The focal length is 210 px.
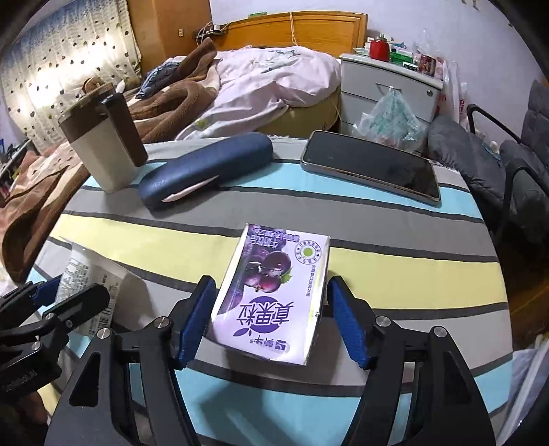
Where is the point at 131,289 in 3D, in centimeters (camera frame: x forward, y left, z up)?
(14.3, 11.3, -5.1)

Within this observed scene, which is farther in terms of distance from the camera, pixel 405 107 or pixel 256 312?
pixel 405 107

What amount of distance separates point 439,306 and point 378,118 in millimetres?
723

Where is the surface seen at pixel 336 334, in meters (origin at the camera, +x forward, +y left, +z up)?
(0.115, -0.042, -0.067)

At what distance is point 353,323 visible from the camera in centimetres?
7.5

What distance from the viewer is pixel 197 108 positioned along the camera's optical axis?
0.455 meters

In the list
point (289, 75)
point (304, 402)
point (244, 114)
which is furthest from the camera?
point (289, 75)

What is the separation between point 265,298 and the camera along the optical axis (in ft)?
0.325

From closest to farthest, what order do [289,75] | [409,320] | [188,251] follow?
1. [409,320]
2. [188,251]
3. [289,75]

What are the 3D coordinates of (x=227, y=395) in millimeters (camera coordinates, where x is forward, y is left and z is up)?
(96, 25, -101)

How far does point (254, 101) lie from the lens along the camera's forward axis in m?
0.531

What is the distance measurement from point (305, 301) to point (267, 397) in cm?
6.6

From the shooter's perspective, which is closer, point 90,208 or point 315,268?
point 315,268

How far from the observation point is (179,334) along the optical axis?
67mm

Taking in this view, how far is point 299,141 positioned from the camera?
24.2 cm

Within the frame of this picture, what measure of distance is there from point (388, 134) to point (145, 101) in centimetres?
102.2

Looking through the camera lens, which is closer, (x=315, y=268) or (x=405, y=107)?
(x=315, y=268)

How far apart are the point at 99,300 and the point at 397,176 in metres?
0.284

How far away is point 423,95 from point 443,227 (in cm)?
64.7

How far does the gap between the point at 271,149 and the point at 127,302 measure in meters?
0.207

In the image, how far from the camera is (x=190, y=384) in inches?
3.93

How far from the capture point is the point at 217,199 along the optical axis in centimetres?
19.8

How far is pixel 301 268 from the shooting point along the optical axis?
0.107m
